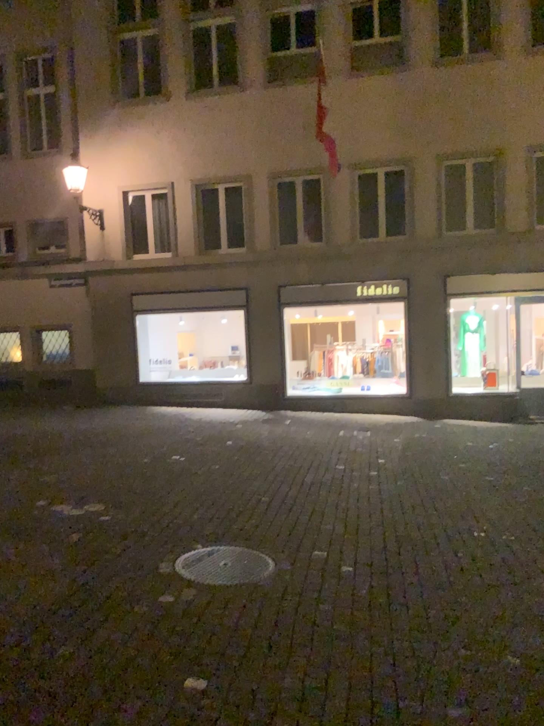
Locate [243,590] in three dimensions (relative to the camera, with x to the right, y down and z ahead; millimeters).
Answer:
(-182, 1572, 4062)

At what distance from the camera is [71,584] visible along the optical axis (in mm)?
3934

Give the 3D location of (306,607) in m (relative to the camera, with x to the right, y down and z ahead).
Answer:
(0.22, 1.60, 3.84)

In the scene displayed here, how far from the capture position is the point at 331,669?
3.14 metres

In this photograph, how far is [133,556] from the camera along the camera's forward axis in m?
4.42

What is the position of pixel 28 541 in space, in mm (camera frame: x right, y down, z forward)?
(-1793, 1379, 4484)

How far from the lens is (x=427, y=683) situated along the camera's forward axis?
3.03 m

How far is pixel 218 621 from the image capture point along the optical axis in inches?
143

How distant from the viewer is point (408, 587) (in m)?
4.18

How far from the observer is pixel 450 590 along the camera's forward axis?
4156 millimetres

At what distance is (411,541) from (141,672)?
2.64 metres

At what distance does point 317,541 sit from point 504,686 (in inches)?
80.9

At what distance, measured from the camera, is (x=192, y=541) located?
186 inches

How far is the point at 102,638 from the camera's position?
11.0 feet
